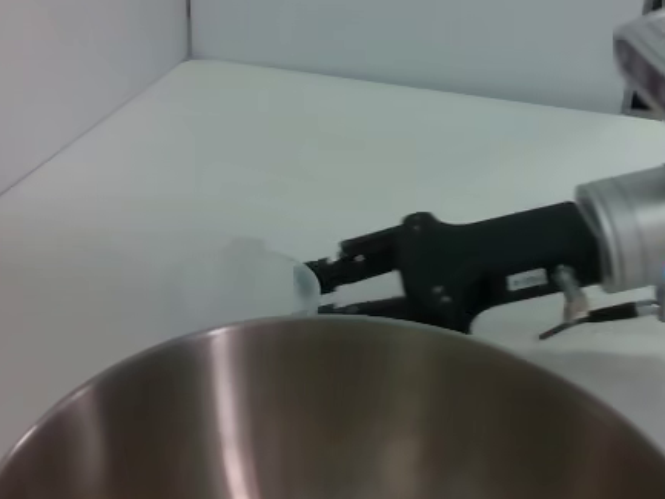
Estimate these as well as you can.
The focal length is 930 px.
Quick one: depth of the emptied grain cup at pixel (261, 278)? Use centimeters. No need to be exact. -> 55
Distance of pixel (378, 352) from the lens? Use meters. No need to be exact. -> 0.36
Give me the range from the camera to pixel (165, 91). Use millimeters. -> 804
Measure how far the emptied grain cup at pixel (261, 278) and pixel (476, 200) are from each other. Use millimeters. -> 180
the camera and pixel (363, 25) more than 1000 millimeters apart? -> No.
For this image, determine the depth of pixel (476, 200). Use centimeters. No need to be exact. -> 65
